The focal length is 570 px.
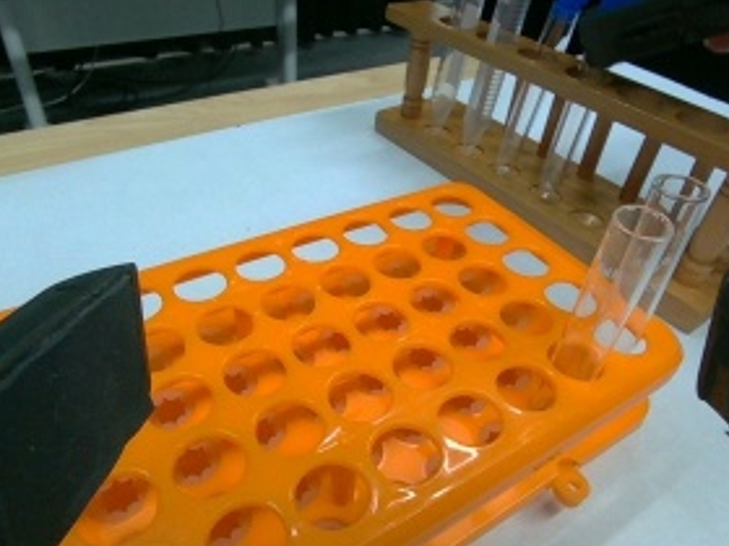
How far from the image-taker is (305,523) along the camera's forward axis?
13.1 cm

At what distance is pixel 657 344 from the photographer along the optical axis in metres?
0.186

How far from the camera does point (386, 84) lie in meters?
0.517

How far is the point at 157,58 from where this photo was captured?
2028 millimetres

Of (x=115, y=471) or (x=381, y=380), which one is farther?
(x=381, y=380)

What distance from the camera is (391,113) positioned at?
0.388 m

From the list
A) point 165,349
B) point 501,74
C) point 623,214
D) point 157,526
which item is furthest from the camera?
point 501,74

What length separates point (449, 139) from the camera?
14.31 inches

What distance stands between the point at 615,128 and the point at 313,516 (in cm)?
39.0

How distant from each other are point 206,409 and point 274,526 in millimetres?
40

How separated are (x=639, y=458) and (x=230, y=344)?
0.155 metres

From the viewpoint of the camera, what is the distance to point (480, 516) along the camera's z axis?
165 millimetres

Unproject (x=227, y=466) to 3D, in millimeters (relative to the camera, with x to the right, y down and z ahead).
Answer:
(-35, 49, 144)

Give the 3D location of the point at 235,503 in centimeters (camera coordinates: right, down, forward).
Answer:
(-3.0, 5.4, 13.3)

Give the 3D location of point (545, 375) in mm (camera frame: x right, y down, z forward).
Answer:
(55, 31, 172)

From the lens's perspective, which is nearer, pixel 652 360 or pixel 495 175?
pixel 652 360

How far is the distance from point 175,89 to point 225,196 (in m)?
1.716

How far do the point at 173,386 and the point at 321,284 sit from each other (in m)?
0.061

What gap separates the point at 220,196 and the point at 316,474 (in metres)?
0.211

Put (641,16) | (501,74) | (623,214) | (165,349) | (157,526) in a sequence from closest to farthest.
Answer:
(157,526), (623,214), (165,349), (641,16), (501,74)

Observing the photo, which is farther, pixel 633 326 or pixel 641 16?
pixel 641 16

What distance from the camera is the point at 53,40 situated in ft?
4.706

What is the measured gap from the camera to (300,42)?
7.520 feet
